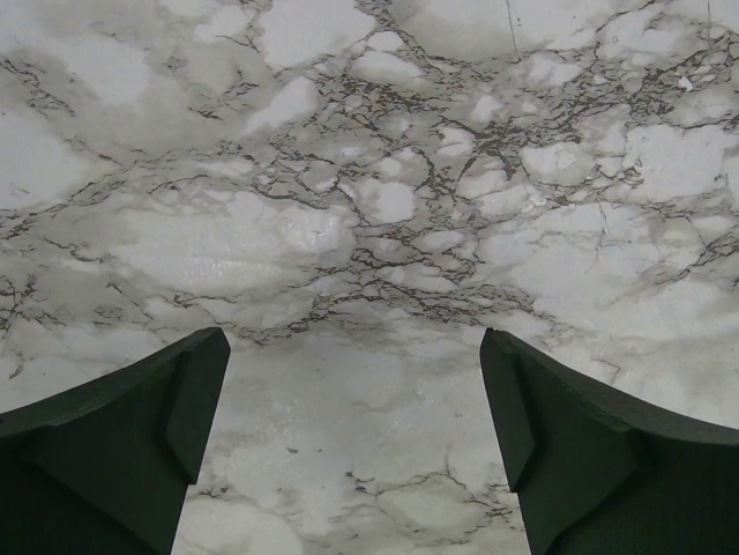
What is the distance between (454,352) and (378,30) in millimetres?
171

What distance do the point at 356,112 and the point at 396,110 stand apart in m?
0.02

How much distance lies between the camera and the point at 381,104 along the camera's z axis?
231 millimetres

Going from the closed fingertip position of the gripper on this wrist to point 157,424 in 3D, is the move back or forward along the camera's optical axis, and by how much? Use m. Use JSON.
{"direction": "back", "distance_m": 0.046}

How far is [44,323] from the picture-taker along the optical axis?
22.5 cm

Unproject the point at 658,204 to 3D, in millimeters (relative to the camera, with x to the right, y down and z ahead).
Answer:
(156, -43, 246)

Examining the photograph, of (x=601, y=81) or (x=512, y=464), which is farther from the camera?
(x=601, y=81)

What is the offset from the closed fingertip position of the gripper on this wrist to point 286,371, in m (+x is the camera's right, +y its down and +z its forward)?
(-0.038, 0.027, 0.086)

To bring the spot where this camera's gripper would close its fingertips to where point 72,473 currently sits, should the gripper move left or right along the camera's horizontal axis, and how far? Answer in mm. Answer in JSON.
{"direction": "left", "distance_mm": 43}

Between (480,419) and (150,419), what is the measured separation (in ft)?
0.61

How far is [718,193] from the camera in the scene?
0.814ft

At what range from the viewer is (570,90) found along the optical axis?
0.782 feet

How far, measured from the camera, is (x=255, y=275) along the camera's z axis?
231 mm

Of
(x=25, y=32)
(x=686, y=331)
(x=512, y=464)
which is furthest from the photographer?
(x=686, y=331)

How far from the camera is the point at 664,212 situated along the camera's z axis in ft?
0.81

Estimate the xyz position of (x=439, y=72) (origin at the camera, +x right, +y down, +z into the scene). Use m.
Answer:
(0.034, -0.109, 0.233)

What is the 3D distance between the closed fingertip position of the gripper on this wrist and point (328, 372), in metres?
0.09

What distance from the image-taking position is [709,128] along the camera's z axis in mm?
246

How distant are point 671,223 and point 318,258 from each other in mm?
194

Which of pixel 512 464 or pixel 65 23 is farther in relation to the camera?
pixel 65 23

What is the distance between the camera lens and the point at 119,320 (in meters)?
0.23

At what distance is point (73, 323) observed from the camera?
226mm

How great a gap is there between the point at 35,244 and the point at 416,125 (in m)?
0.20

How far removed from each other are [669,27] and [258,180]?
0.767 feet

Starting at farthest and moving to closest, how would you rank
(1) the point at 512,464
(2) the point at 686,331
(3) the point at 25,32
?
(2) the point at 686,331
(3) the point at 25,32
(1) the point at 512,464

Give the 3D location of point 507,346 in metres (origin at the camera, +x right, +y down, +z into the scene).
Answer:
(0.038, 0.018, 0.129)

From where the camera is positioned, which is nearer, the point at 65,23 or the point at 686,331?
the point at 65,23
